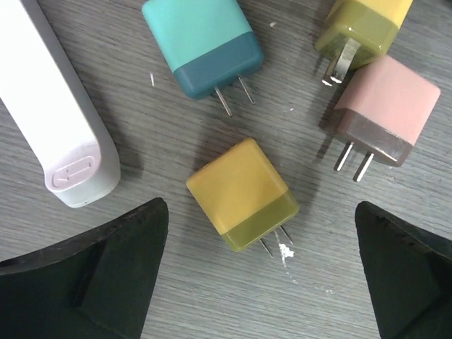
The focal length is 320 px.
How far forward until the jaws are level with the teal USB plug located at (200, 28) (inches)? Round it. 2in.
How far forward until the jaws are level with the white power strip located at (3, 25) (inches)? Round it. 2in.
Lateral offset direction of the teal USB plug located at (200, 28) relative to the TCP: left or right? Left.
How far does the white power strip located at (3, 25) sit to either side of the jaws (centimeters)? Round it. 11cm left.
